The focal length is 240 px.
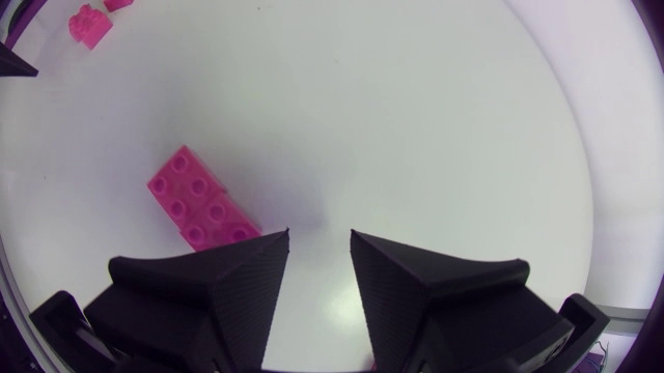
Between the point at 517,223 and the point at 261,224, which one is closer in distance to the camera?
the point at 261,224

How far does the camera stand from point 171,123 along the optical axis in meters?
0.12

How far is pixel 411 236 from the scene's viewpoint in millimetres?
146

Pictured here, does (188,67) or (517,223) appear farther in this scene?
(517,223)

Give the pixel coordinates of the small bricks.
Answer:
(92, 24)

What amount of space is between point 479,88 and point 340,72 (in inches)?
5.69

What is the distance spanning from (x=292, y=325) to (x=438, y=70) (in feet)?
0.73

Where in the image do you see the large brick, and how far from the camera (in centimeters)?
(199, 203), 10.1 centimeters

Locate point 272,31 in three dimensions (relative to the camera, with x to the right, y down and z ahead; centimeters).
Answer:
(-3.6, -10.2, 14.4)

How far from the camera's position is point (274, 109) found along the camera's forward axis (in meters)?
0.14

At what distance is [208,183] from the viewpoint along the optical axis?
10.4cm

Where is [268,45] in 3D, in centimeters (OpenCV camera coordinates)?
(-3.8, -8.9, 14.2)

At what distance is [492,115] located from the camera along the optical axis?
7.14 inches

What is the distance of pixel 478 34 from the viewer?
200mm

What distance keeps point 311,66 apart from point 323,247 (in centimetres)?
11.5

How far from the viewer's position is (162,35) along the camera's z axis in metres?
0.13

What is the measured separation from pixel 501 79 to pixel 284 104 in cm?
24.3

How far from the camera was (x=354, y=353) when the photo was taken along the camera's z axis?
12.8 centimetres

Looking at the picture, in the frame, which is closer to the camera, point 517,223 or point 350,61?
point 350,61
